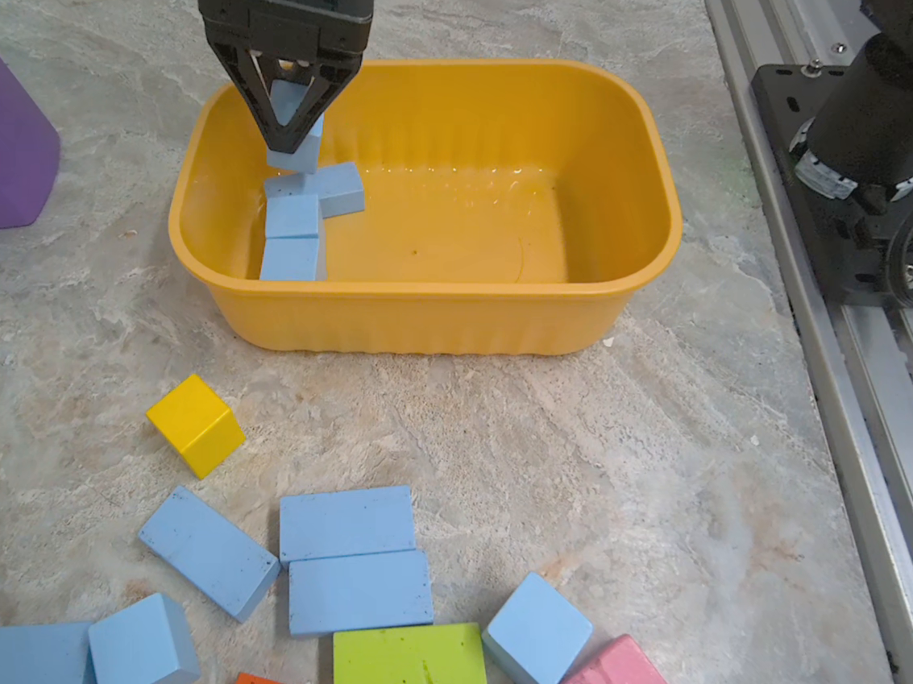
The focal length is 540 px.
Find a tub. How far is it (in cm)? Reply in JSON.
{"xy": [425, 294], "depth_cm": 22.8}
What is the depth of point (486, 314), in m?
0.246
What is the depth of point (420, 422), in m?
0.271
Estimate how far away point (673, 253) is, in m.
0.233
